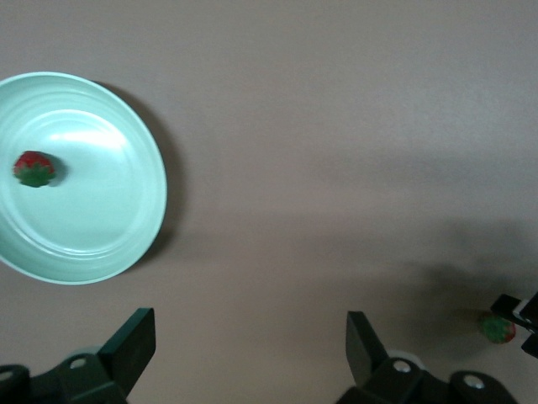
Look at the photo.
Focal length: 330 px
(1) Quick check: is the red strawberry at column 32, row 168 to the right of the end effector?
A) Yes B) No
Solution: B
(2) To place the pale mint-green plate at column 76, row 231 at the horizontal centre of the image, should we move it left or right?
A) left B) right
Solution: B
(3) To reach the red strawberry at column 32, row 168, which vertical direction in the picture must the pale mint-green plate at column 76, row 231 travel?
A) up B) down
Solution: A
